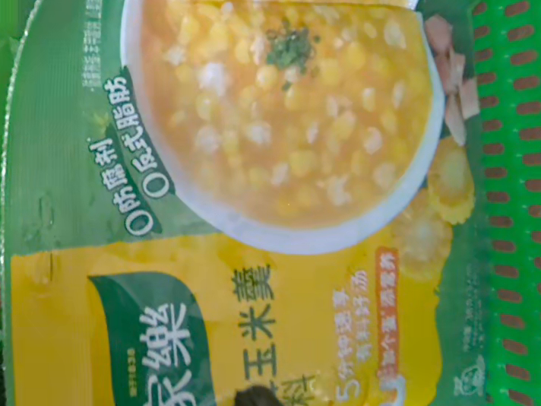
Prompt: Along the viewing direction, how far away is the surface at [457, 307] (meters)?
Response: About 0.180 m

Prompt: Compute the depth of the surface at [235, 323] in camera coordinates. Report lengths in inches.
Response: About 5.3 in

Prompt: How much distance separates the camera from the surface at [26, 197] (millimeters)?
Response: About 102 mm

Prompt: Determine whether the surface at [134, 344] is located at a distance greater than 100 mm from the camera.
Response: Yes

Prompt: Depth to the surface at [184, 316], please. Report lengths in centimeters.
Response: About 12.7 cm

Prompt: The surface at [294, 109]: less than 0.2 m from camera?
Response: Yes

